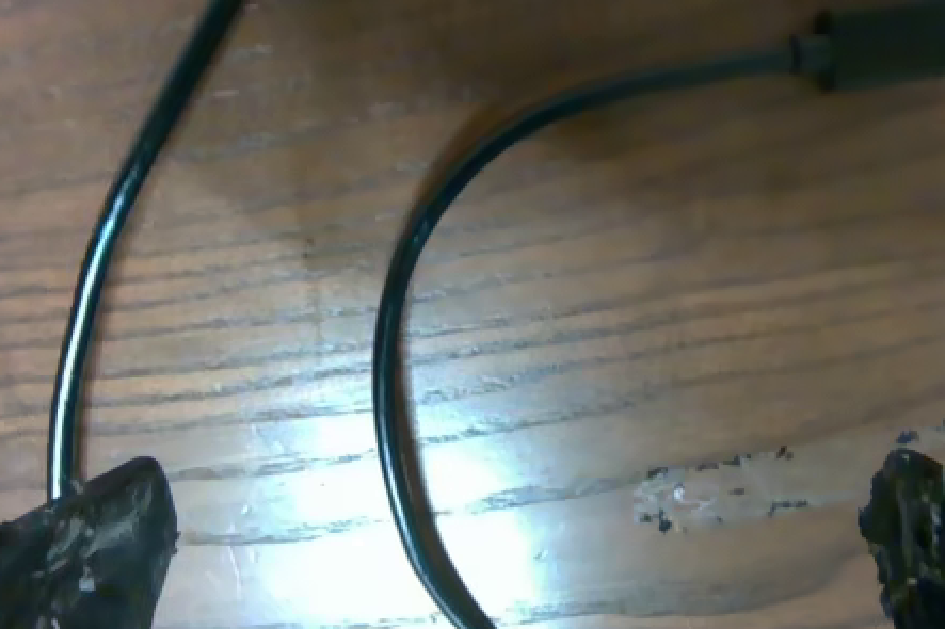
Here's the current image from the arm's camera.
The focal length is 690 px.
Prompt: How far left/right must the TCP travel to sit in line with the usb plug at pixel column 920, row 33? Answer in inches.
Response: right by 2.9 inches

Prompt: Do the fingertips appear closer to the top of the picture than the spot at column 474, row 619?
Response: yes

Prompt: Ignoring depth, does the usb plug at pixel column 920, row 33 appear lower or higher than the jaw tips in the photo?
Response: higher

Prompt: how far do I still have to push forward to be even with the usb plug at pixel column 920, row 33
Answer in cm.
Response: around 5.8 centimetres

